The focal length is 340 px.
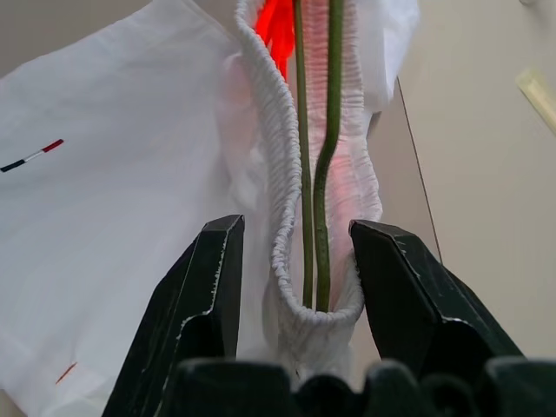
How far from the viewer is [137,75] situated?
250 millimetres

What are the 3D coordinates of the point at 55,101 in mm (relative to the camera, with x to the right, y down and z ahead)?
(-142, -69, 221)

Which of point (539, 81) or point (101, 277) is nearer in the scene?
point (101, 277)

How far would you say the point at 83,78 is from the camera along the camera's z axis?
23.4cm

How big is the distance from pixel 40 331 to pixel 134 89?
167 mm

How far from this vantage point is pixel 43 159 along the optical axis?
207mm

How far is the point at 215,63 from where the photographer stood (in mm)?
276

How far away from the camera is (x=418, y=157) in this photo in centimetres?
33.1

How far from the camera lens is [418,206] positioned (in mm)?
310

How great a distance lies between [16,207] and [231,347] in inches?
7.21

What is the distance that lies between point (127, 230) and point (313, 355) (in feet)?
0.526

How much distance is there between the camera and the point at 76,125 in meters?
0.221

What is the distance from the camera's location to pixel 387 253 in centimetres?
7.5

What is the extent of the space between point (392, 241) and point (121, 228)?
181 mm

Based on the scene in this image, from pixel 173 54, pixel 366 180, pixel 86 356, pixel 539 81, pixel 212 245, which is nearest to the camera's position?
pixel 212 245

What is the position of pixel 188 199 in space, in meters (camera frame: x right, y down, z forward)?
(-0.057, -0.005, 0.231)

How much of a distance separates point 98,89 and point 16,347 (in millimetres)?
166

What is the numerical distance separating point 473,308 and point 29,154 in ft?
0.780

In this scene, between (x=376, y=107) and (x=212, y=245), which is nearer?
(x=212, y=245)

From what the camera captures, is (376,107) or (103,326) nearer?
(103,326)

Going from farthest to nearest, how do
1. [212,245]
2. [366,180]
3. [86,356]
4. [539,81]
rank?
[539,81]
[86,356]
[366,180]
[212,245]

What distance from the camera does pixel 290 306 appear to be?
0.083 m

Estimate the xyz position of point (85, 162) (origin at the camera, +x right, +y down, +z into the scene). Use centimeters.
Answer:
(-11.9, -2.8, 21.6)
